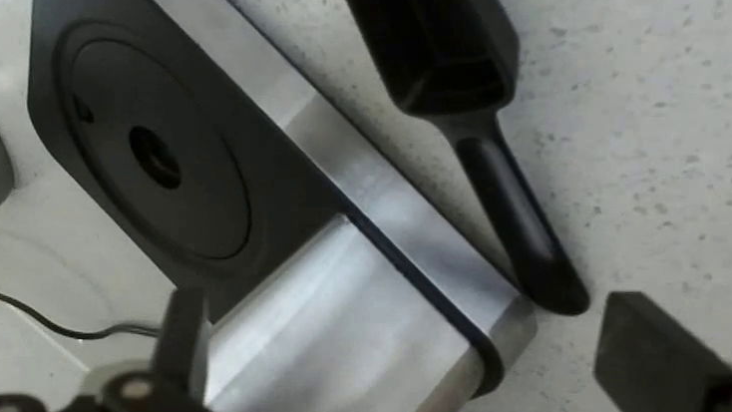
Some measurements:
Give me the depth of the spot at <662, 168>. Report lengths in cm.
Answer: Close to 23.5 cm.
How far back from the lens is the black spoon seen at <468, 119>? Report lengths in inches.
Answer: The depth is 9.6 in.
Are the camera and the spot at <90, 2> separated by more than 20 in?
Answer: No.
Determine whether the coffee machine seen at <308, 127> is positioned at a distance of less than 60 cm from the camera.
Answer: Yes.
